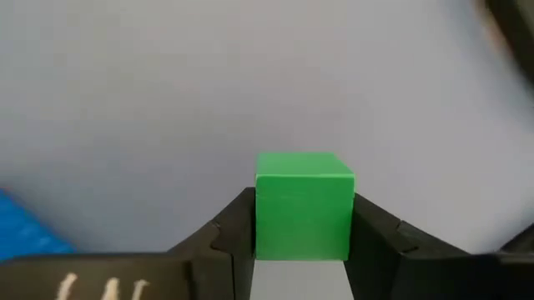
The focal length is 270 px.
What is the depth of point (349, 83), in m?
0.132
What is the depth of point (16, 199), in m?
0.115
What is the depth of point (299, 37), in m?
0.125
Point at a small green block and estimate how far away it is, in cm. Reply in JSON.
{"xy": [304, 180], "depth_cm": 7.9}
